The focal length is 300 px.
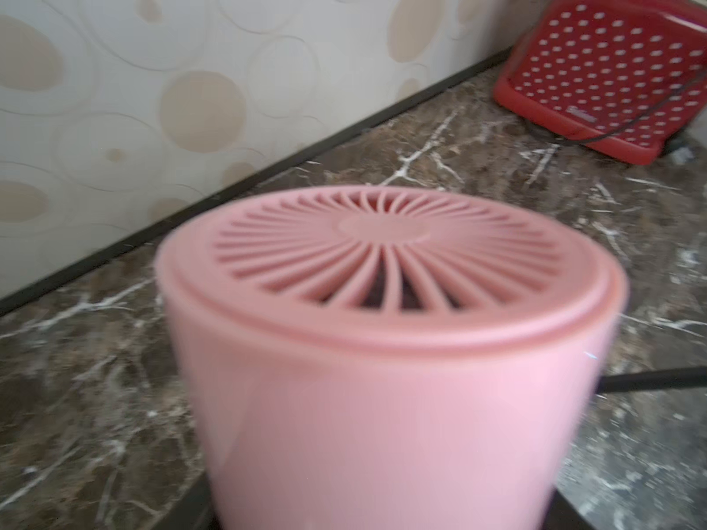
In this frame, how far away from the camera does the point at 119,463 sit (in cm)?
34.3

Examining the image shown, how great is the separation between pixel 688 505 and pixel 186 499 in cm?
54.0

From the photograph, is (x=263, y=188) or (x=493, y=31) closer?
(x=263, y=188)

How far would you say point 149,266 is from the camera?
420mm

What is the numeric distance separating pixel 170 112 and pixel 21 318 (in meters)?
0.309

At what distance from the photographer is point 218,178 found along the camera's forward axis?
0.469m

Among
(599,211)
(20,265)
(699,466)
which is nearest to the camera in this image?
(699,466)

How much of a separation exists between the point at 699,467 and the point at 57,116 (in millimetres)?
795

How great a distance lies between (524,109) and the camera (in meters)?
0.487

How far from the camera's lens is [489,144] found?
0.492 meters

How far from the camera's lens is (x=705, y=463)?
0.334m

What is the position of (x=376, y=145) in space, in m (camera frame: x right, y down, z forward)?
(0.040, -0.185, 0.490)

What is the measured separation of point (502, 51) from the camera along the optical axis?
0.604 meters

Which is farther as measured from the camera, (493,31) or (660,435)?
(493,31)

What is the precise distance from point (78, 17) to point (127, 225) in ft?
0.820

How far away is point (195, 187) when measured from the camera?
0.461 m

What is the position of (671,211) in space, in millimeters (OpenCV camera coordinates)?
(513, -81, 447)

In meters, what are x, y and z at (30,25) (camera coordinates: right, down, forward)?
(-0.257, -0.180, 0.253)

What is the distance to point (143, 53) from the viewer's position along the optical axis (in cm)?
30.6

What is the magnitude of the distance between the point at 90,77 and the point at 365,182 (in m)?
0.322

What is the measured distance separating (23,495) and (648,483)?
0.697 m

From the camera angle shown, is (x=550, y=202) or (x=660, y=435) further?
(x=550, y=202)

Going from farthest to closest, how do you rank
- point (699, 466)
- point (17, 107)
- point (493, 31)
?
point (493, 31) > point (699, 466) > point (17, 107)
